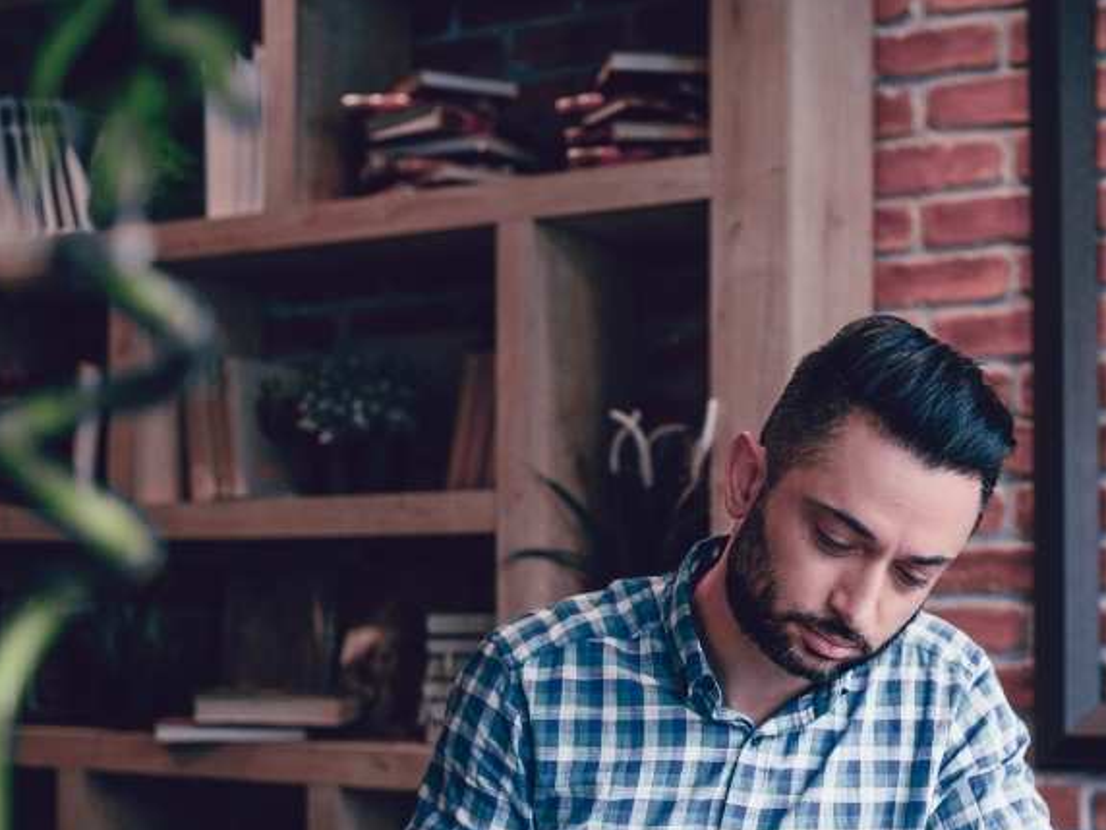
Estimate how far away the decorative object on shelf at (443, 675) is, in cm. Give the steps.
Opposite edges: (441, 612), (431, 739)
Physical size ≈ 19.5 cm
Size in pixels = √((441 − 431)² + (739 − 612)²) = 127 px
Focal length ≈ 1680 px
Distance = focal length × physical size ÷ size in pixels = 1680 × 19.5 ÷ 127 = 258.0 cm
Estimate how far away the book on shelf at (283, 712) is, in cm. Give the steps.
Opposite edges: (193, 706), (354, 712)
Physical size ≈ 25.5 cm
Size in pixels = √((354 − 193)² + (712 − 706)²) = 161 px
Distance = focal length × physical size ÷ size in pixels = 1680 × 25.5 ÷ 161 = 266.1 cm
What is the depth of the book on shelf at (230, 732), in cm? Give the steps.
Opposite edges: (152, 732), (307, 732)
Physical size ≈ 24.7 cm
Size in pixels = 307 − 152 = 155 px
Distance = focal length × physical size ÷ size in pixels = 1680 × 24.7 ÷ 155 = 267.7 cm
